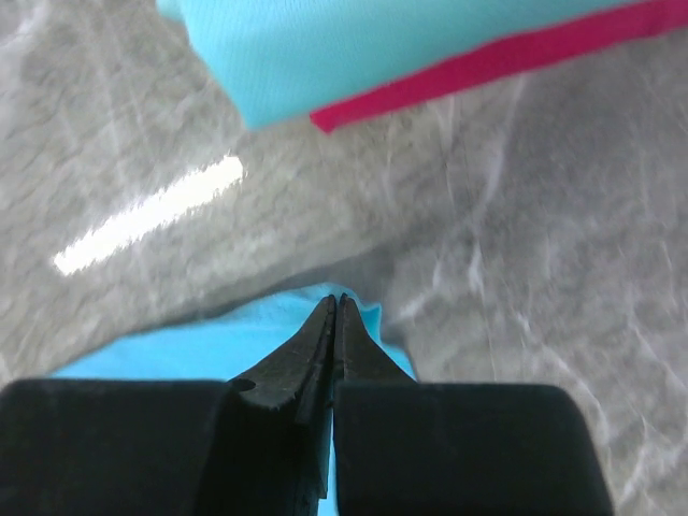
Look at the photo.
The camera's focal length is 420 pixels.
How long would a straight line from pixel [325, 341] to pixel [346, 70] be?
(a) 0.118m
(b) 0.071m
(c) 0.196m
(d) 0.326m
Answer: b
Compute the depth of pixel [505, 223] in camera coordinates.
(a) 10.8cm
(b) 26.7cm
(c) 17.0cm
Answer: c
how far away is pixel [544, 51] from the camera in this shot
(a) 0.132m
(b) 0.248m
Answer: a
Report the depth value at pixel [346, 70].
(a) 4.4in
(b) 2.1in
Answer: a
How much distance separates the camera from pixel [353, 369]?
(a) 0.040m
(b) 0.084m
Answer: b
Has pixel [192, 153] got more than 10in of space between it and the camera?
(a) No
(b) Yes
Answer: a
